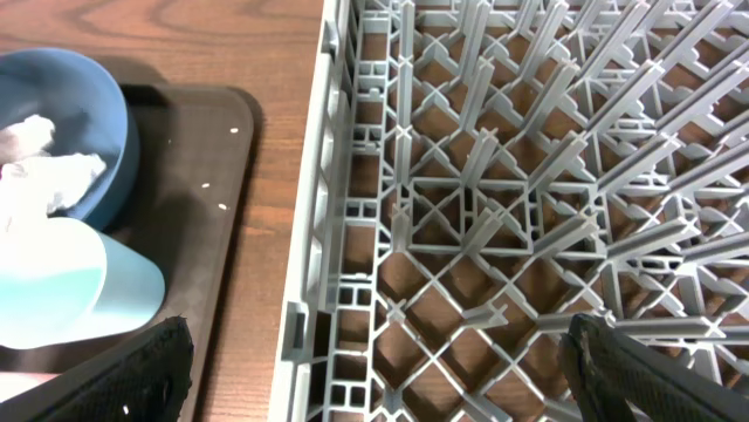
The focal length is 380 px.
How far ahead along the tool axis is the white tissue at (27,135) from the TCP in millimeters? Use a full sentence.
Only counting the approach direction, the white tissue at (27,135) is forward of the fingertip plane by 240 millimeters.

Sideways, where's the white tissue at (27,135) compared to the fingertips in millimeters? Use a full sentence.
The side-to-side move that centers the gripper on the white tissue at (27,135) is 291 millimeters left.

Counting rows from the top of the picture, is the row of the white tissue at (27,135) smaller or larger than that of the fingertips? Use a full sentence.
The row number is smaller for the white tissue at (27,135).

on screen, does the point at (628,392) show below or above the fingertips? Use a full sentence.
The point at (628,392) appears below the fingertips in the picture.

